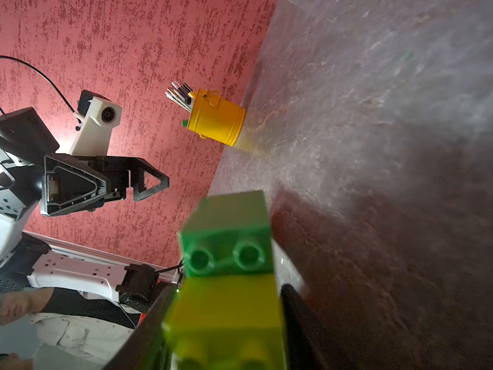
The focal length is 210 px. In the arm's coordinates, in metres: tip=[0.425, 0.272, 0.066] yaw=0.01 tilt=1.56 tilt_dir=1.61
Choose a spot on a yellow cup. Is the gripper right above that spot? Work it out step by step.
Yellow cup: at (215, 118)
Where the gripper would land: (326, 328)
Error right in the picture ≈ -0.022 m
Error up in the picture ≈ 0.403 m
Picture right, in the arm's axes = (cos(yaw), sin(yaw)) = (cos(0.01), sin(0.01)) = (1.000, 0.010)
Picture up, in the arm's axes = (-sin(yaw), cos(yaw)) = (-0.010, 1.000)
Move = error right × picture right + error up × picture up = -0.022 × (1.000, 0.010) + 0.403 × (-0.010, 1.000) = (-0.026, 0.403) m
Goal = tip + move = (0.425, 0.272) + (-0.026, 0.403) = (0.399, 0.675) m
Distance to move = √((-0.026)² + 0.403²) = 0.404 m
Lined up (within 0.02 m)? 0.404 ≥ 0.02, so no
